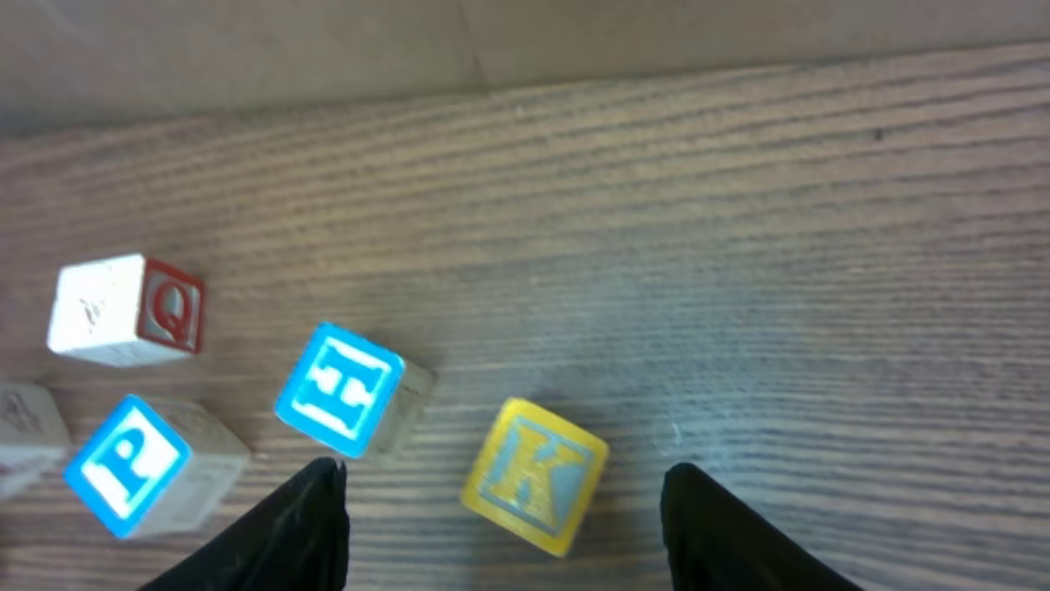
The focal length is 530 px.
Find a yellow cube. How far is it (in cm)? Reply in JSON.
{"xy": [542, 458], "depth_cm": 13.9}
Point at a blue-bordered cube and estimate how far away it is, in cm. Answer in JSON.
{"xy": [355, 394], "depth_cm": 15.0}
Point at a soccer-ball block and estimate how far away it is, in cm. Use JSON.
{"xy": [128, 301], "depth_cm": 17.2}
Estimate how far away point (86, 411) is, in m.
0.20
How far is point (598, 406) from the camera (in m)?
0.17
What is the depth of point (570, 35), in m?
0.19
